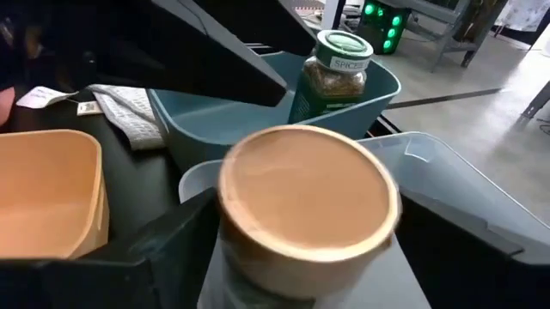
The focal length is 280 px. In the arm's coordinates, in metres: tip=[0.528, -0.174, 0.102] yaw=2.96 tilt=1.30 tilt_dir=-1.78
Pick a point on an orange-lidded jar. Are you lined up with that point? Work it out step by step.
Orange-lidded jar: pixel (307, 210)
Spot straight below the gripper: (302, 202)
Offset right in the image ≈ -0.003 m
Offset up in the image ≈ -0.018 m
Image right, in the arm's axes = (cos(yaw), sin(yaw)) = (cos(2.96), sin(2.96)) = (-0.984, 0.181)
Image up, in the arm's axes = (-sin(yaw), cos(yaw)) = (-0.181, -0.984)
Move = offset right * image right + offset up * image up = -0.003 * (-0.984, 0.181) + (-0.018) * (-0.181, -0.984) = (0.006, 0.017) m
Goal = tip + move = (0.528, -0.174) + (0.006, 0.017) = (0.534, -0.157) m
Distance to move = sqrt(0.006^2 + 0.017^2) = 0.018 m
Lined up (within 0.02 m)? 0.018 < 0.02, so yes
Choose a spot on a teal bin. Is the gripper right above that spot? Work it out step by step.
Teal bin: pixel (257, 116)
Spot straight below the gripper: (302, 202)
Offset right in the image ≈ -0.024 m
Offset up in the image ≈ 0.200 m
Image right, in the arm's axes = (cos(yaw), sin(yaw)) = (cos(2.96), sin(2.96)) = (-0.984, 0.181)
Image up, in the arm's axes = (-sin(yaw), cos(yaw)) = (-0.181, -0.984)
Move = offset right * image right + offset up * image up = -0.024 * (-0.984, 0.181) + 0.200 * (-0.181, -0.984) = (-0.013, -0.201) m
Goal = tip + move = (0.528, -0.174) + (-0.013, -0.201) = (0.515, -0.375) m
Distance to move = sqrt((-0.013)^2 + (-0.201)^2) = 0.201 m
Lined up (within 0.02 m)? 0.201 >= 0.02, so no
